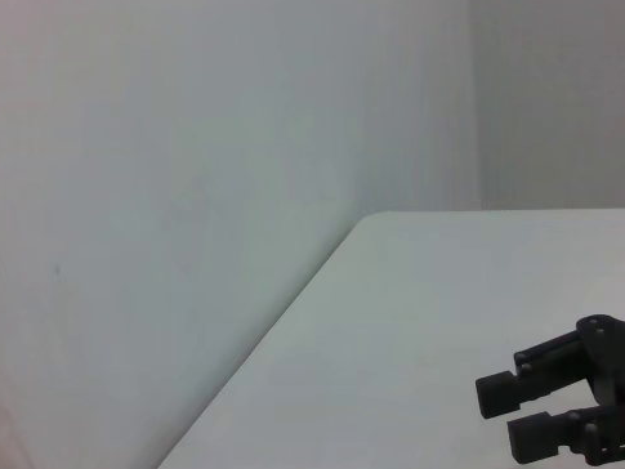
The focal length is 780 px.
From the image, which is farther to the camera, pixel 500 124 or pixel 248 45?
pixel 500 124

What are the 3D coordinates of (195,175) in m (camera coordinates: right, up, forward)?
(-0.081, 0.041, 0.539)

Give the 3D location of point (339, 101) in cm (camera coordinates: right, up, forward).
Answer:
(2.5, 12.5, 74.3)

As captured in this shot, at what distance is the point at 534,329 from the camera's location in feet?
1.929

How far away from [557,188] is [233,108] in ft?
2.238

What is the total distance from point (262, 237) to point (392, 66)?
322 millimetres

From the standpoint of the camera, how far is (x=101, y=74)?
1.480 ft

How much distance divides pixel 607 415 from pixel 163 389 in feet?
0.899

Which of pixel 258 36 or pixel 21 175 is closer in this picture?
pixel 21 175

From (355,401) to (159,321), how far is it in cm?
14.5

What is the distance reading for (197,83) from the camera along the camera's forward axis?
1.767ft

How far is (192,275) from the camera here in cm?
54.1

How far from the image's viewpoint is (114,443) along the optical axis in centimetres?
47.3

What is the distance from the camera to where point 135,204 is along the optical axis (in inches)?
19.01

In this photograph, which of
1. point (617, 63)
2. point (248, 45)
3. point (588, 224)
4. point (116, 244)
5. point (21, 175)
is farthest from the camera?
point (617, 63)

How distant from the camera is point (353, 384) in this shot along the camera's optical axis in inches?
21.94

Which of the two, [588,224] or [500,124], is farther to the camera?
[500,124]

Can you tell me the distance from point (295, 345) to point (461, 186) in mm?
563

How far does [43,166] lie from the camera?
0.414 m

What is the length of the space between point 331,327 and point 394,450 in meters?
0.161

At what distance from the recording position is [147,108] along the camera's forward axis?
0.490 m

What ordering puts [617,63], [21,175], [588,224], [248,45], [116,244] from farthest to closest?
[617,63] > [588,224] > [248,45] > [116,244] > [21,175]

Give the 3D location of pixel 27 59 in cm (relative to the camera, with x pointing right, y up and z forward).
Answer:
(-14.6, 9.0, 40.2)
